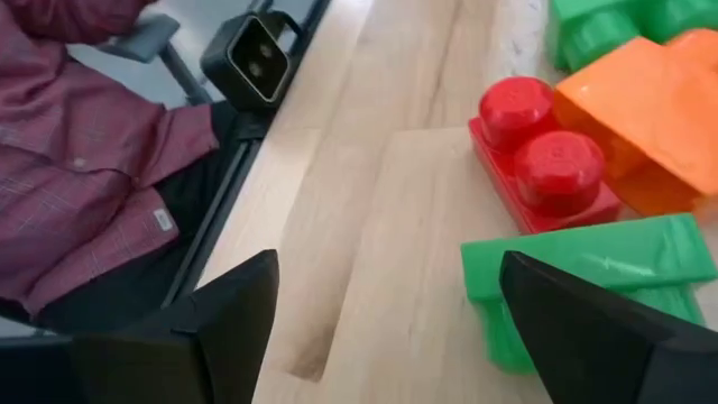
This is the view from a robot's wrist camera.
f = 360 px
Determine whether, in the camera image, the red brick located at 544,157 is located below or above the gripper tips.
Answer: In the camera image, the red brick located at 544,157 is above the gripper tips.
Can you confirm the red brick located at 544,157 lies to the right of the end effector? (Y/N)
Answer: Y
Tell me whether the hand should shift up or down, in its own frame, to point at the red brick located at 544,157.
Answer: Move up.
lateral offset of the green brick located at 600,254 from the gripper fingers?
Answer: 0.059 m to the right or so.
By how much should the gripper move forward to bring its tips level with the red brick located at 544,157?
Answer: 0.018 m ahead.
